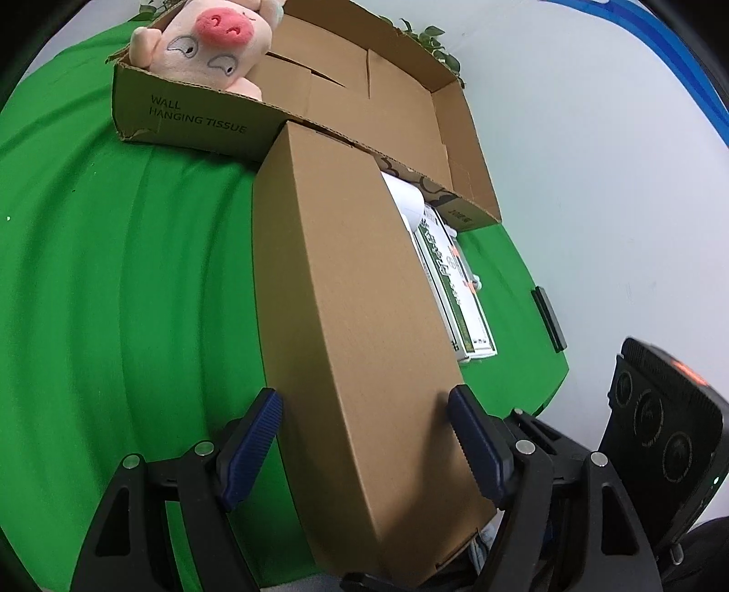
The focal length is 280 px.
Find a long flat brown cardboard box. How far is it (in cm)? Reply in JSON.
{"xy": [356, 291], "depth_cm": 12.2}
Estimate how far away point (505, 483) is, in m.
0.06
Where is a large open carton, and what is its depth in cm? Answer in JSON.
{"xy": [410, 119], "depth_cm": 36.0}
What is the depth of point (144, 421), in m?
0.09
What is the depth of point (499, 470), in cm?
6.4
